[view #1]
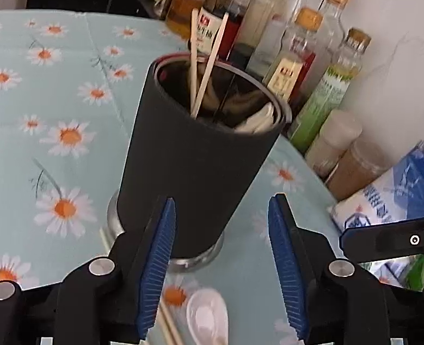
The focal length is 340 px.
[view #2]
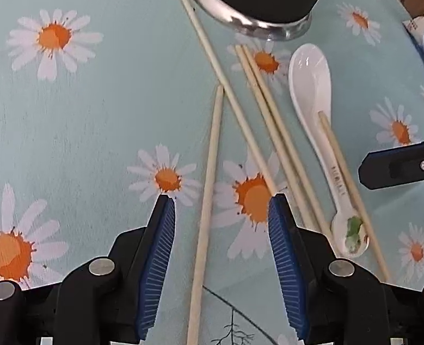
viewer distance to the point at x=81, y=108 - 174 mm
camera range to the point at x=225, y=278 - 166 mm
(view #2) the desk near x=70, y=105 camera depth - 172 mm
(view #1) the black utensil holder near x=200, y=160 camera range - 216 mm
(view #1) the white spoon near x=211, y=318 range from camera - 260 mm
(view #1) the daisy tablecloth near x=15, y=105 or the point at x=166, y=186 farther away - the daisy tablecloth near x=15, y=105
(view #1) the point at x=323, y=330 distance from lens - 66 mm
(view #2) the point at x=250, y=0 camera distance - 217 mm
